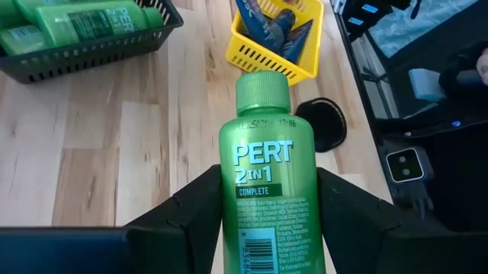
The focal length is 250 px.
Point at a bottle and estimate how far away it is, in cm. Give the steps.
Location: (262, 179)
Opposite edges: (222, 175), (316, 171)
Size in pixels = √((316 - 222)² + (175 - 171)²) = 94 px
Real size ≈ 3.5 cm
Distance = focal length × real size / size in pixels = 250 × 3.5 / 94 = 9.3 cm
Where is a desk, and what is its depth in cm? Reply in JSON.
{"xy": [100, 144], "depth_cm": 21.8}
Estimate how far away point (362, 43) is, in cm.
221.3
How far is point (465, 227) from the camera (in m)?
0.54
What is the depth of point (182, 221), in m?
0.06
